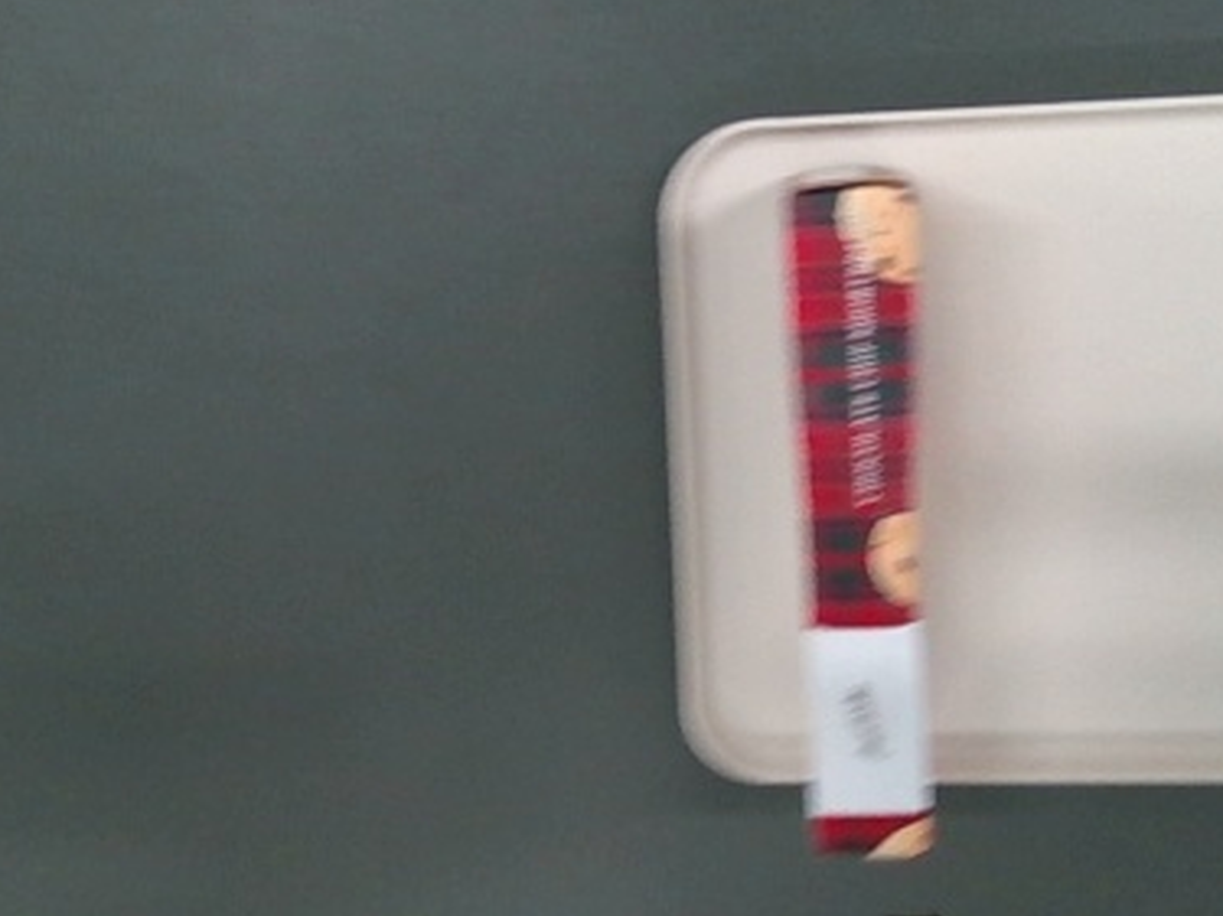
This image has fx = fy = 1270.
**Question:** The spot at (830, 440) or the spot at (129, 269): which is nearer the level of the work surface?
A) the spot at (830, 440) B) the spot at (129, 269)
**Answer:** B

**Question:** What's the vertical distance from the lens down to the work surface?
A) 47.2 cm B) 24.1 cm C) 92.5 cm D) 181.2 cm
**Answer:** A

